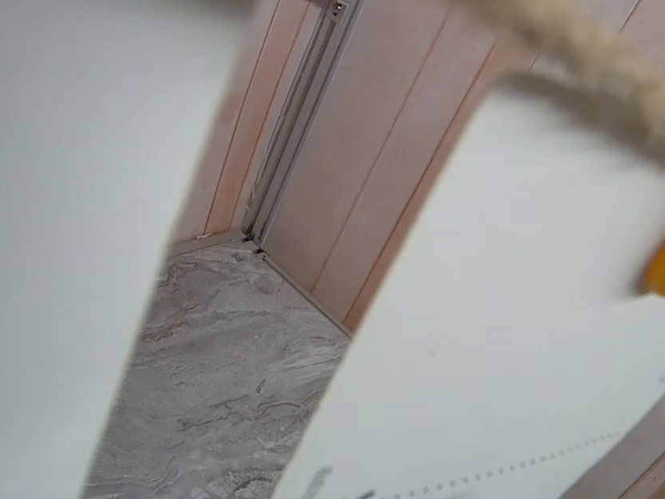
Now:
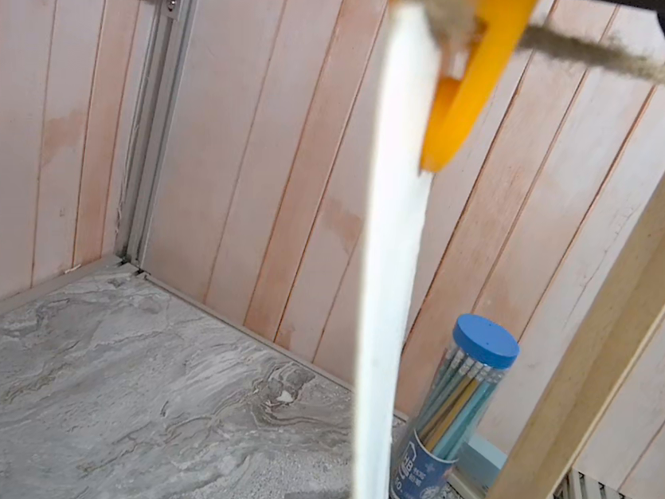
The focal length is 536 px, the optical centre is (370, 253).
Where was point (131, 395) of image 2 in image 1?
[233, 366]
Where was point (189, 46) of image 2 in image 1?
[345, 50]
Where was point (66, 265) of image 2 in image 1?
[199, 232]
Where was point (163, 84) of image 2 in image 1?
[315, 81]
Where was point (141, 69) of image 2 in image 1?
[298, 65]
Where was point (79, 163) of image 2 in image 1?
[228, 142]
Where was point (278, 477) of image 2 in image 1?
hidden
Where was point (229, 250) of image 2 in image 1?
[344, 249]
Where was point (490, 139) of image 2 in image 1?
hidden
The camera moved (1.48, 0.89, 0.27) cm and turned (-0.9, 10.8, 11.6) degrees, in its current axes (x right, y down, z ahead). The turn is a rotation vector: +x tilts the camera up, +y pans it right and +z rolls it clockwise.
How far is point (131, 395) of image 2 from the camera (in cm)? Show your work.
Match in image 1: (233, 366)
Lens distortion: small, but non-square pixels can throw off triangulation
Estimated depth ~ 57.6 cm
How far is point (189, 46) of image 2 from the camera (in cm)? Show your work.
Match in image 1: (345, 50)
Lens distortion: small, but non-square pixels can throw off triangulation
Estimated depth ~ 71.1 cm
